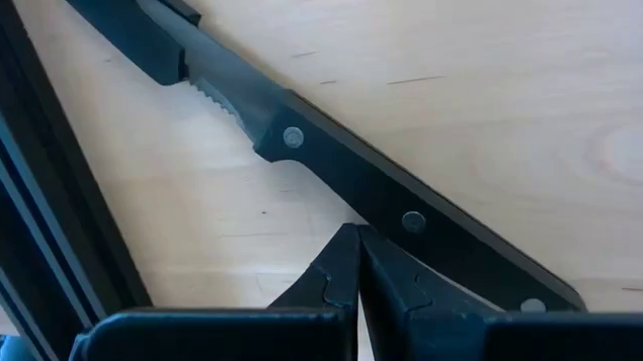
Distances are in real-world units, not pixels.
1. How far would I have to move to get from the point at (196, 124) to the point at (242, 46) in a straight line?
roughly 33 millimetres
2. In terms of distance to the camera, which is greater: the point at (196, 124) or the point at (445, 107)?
The point at (196, 124).
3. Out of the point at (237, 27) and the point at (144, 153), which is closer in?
Looks like the point at (237, 27).
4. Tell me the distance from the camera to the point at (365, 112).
90 millimetres from the camera.
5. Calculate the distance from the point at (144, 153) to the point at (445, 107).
Around 104 millimetres.
